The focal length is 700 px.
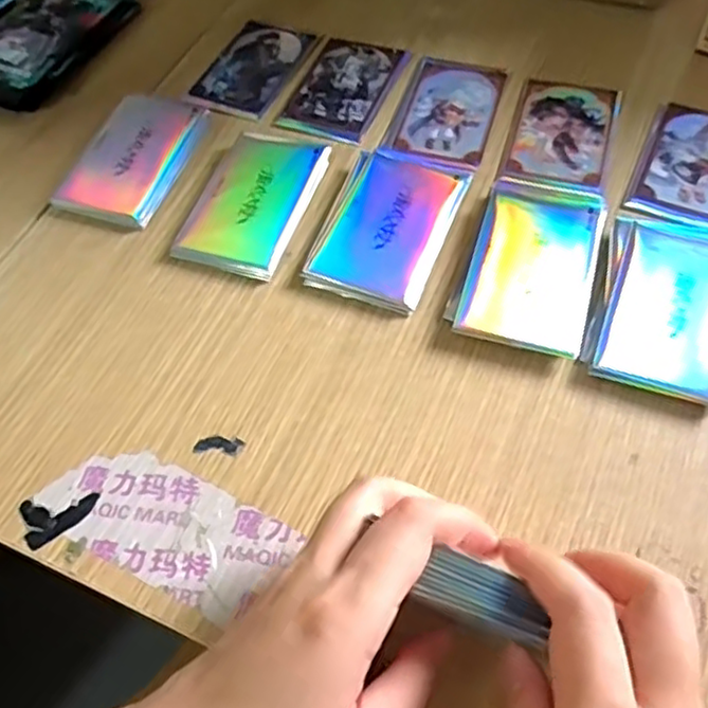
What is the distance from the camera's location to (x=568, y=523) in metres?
0.297

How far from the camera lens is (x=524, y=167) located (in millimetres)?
410

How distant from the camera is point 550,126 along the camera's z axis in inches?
16.85

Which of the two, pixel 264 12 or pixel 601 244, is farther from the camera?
pixel 264 12

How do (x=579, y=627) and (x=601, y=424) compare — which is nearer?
(x=579, y=627)

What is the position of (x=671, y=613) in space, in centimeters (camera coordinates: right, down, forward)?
(9.4, 7.6, 20.8)

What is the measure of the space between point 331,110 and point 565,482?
10.85 inches

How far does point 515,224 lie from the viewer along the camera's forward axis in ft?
1.226

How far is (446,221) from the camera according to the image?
1.278 feet

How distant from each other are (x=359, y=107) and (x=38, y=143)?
0.212 meters

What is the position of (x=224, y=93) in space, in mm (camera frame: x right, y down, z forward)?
(-85, -171, 462)

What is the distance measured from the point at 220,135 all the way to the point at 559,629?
1.125 ft

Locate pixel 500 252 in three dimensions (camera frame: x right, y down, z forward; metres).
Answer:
(0.075, -0.052, 0.365)

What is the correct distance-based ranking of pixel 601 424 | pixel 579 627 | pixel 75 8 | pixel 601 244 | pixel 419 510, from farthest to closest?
pixel 75 8 → pixel 601 244 → pixel 601 424 → pixel 419 510 → pixel 579 627

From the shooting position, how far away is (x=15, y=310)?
0.371m

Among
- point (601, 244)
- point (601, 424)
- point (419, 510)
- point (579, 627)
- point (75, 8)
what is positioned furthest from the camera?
point (75, 8)

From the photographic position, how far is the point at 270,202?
396 millimetres

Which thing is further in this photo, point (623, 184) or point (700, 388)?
point (623, 184)

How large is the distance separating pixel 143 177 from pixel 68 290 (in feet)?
0.280

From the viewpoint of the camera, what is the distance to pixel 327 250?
37.9 cm

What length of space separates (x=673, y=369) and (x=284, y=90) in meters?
0.296

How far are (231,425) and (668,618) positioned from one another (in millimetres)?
199

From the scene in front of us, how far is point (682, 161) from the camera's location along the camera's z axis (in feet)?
1.331
